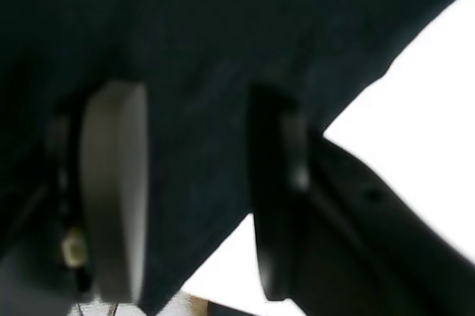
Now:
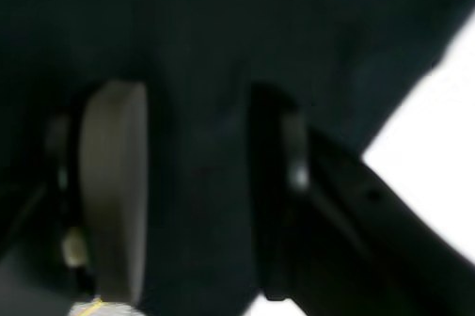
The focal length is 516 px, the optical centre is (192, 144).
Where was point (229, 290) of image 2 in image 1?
[186, 255]
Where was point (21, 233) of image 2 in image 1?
on the gripper
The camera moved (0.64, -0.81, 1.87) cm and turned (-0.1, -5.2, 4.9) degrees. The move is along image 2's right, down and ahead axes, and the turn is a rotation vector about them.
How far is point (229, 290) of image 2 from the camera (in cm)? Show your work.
Same point in image 1: (186, 255)
Lens distortion: small
Without the rotation = (186, 255) rotated by (0.1, 5.2, -4.9) degrees = (242, 253)
Disparity in y = 253 - 290 = -37 px
Pixels from centre = 253 - 144 = 109 px
Depth = (focal length * move down - pixels from centre * move ahead) / disparity = (516 * (-0.81) - 109 * 1.87) / (-37) = (-417.96 - 203.83) / (-37) = -621.79 / (-37) = 16.8 cm
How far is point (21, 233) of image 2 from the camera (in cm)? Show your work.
Same point in image 1: it moves with the camera, so can't triangulate
Depth ~ 7.7 cm
